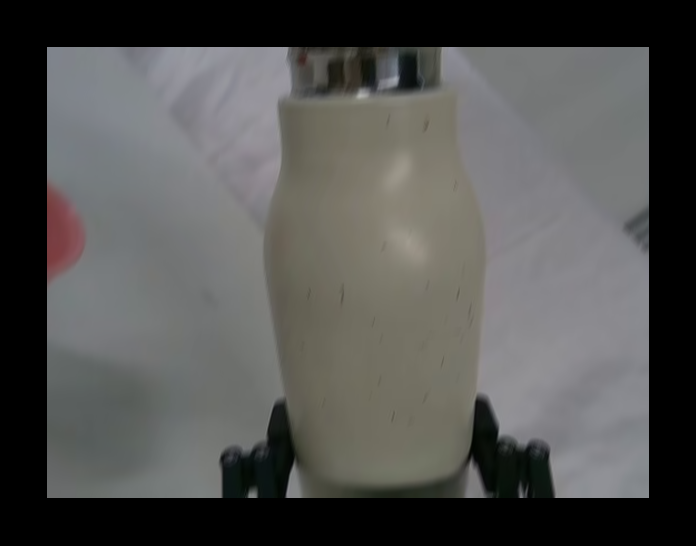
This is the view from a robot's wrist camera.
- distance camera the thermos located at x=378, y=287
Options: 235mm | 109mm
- 109mm
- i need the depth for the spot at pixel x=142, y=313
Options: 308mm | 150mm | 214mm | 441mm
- 308mm
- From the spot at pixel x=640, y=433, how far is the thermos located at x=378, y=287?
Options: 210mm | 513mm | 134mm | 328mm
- 513mm
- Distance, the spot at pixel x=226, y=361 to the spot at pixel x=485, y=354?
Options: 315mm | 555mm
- 315mm
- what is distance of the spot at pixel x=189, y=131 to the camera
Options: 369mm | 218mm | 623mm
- 623mm
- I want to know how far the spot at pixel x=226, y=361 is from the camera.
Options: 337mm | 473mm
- 337mm
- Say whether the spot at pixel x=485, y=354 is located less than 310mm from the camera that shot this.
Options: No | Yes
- No
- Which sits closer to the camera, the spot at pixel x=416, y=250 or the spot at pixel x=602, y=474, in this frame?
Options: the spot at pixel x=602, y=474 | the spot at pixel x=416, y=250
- the spot at pixel x=416, y=250
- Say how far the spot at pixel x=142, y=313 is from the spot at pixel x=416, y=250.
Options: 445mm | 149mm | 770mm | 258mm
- 258mm
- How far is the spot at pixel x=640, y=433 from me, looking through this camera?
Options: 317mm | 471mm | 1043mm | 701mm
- 471mm
